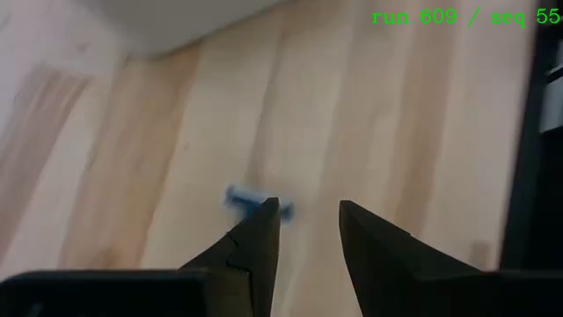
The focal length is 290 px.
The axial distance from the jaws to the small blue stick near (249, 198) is 54 millimetres.
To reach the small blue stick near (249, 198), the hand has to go left.
